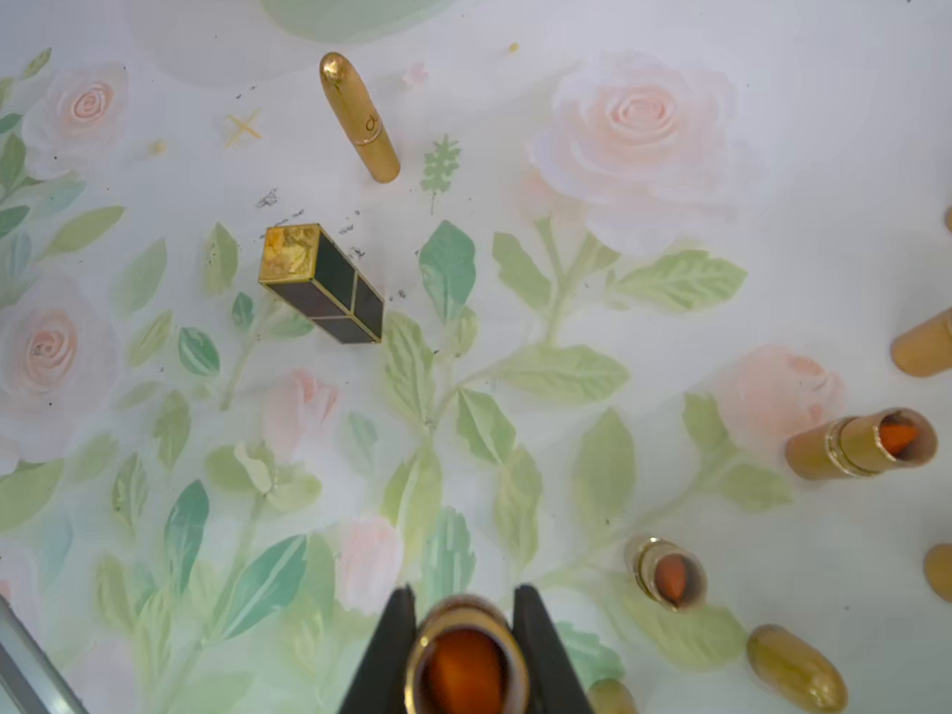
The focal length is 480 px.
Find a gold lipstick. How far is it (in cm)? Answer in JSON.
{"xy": [343, 88], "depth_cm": 21.9}
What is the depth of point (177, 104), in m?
0.33
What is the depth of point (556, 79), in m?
0.28
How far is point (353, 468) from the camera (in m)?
0.23
